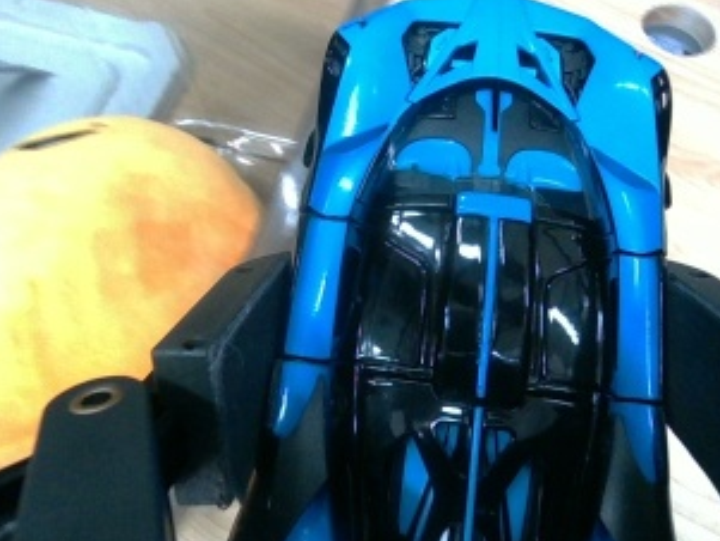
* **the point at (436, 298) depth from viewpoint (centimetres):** 8
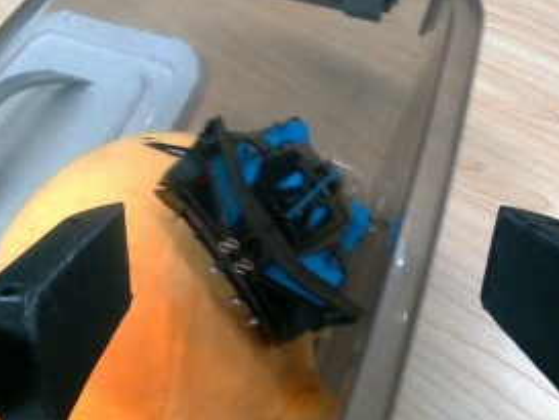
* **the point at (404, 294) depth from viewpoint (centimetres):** 11
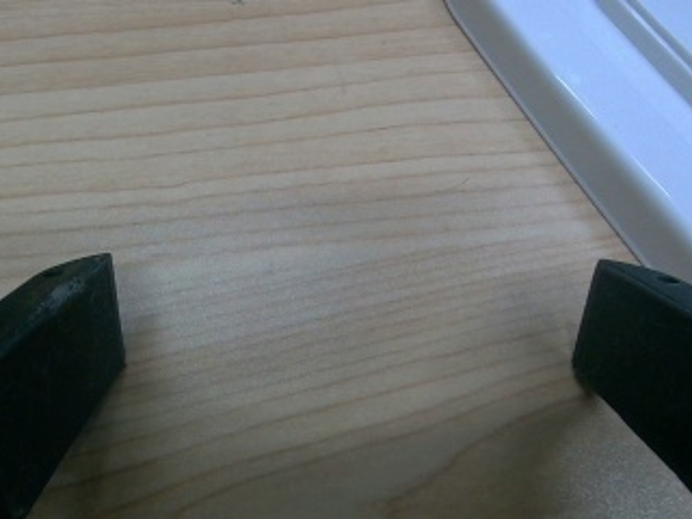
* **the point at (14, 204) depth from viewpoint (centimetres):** 11
